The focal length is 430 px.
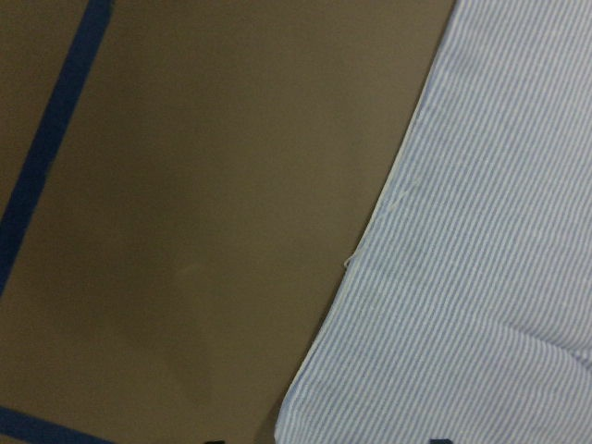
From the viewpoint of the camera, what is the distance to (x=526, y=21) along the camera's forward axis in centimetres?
17.8

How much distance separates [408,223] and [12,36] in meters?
0.17

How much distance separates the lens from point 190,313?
0.17m

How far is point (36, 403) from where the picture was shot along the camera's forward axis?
163 millimetres

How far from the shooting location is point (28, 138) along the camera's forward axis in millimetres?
163

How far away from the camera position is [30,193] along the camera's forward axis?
16.3 cm

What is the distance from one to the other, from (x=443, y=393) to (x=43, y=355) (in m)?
0.16

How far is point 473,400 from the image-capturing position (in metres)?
0.18

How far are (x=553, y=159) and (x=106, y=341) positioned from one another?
0.19 meters

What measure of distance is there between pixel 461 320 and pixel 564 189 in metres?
0.07

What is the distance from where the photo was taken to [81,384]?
0.541 ft

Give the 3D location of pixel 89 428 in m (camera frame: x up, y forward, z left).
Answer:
(-0.079, 0.165, 0.080)

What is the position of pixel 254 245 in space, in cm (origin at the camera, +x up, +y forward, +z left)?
(-0.8, 17.0, 1.6)

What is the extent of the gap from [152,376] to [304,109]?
0.12 m

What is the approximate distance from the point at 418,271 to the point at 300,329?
0.05 metres

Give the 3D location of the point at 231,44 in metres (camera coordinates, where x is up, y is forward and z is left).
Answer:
(0.071, 0.170, 0.026)

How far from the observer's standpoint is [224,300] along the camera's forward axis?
16.9 cm

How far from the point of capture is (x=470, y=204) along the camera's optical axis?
0.18m
